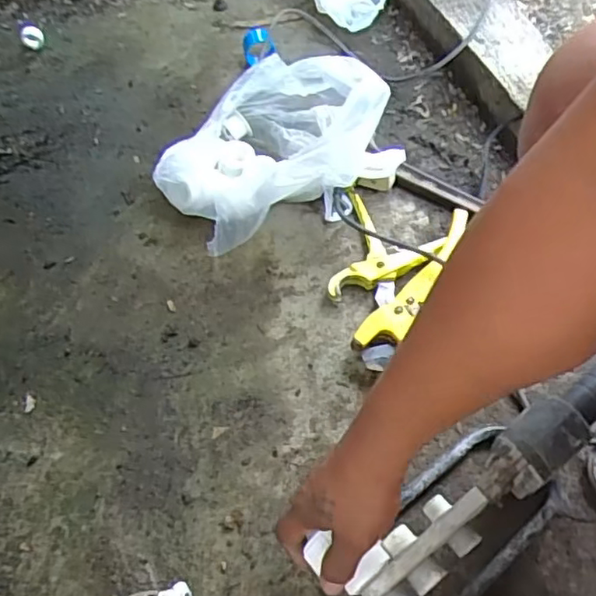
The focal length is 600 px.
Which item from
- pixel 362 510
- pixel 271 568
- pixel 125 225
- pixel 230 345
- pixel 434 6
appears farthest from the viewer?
pixel 434 6

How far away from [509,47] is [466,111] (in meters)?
0.10

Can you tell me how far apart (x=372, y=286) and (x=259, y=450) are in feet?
0.75

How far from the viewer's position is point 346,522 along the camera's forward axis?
0.42 meters

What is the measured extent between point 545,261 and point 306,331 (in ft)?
1.33

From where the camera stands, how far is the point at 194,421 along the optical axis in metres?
0.62

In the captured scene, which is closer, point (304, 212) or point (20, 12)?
point (304, 212)

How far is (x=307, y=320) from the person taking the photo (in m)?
0.68

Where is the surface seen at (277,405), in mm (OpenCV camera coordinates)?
(-22, 113, 622)

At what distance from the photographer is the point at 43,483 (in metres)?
0.59

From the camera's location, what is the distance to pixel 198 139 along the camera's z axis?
0.76 meters

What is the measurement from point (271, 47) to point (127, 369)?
21.43 inches

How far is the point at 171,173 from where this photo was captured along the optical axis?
2.396 ft

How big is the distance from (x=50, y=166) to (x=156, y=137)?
148mm

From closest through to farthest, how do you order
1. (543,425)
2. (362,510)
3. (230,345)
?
(362,510) → (543,425) → (230,345)

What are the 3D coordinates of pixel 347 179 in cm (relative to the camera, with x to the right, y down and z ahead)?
(5.9, -14.2, 71.5)

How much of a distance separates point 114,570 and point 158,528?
0.165 ft

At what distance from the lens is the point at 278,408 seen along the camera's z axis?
62.1 centimetres

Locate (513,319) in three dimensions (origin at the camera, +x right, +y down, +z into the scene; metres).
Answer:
(0.114, 0.011, 0.311)

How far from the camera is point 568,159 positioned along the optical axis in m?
0.27

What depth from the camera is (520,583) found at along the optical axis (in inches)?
20.61

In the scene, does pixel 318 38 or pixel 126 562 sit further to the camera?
pixel 318 38

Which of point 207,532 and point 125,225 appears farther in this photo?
point 125,225
